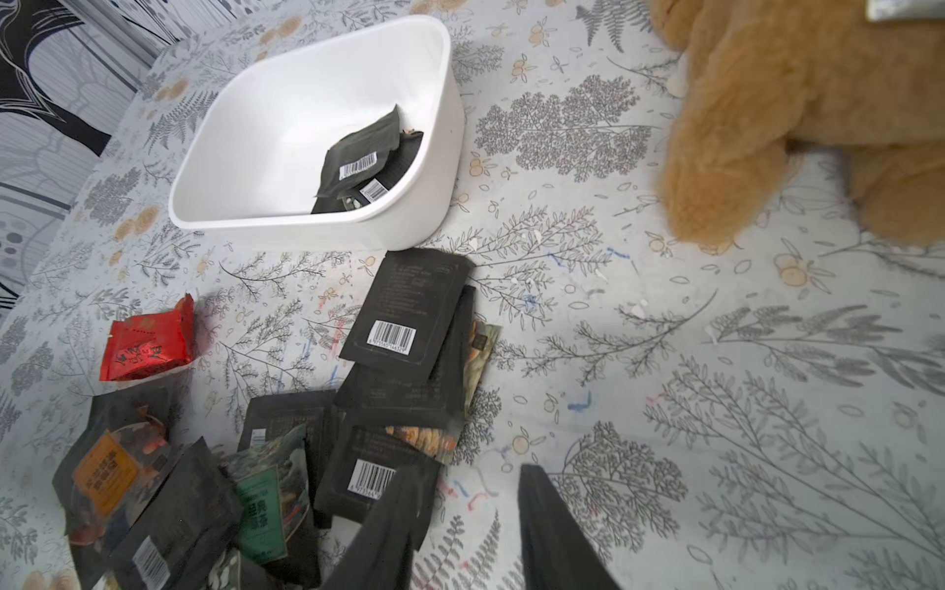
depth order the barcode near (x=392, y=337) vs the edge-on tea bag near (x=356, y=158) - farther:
edge-on tea bag
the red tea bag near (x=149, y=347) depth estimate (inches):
11.1
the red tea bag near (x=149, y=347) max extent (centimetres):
8.6
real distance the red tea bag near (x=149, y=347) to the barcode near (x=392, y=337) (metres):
0.232
